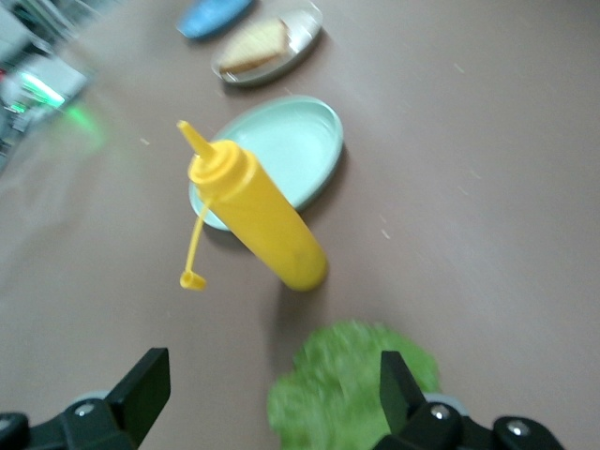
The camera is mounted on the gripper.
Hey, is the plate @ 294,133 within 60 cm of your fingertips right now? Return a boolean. True
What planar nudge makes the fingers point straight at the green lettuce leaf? 2.7 cm to the right, 7.6 cm down.
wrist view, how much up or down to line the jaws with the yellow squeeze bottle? 8.0 cm up.
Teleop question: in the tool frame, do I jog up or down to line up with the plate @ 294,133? Up.
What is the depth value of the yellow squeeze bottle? 23.0 cm.
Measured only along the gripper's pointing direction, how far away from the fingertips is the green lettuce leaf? 8.0 cm.
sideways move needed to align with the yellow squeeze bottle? 3.3 cm to the left.
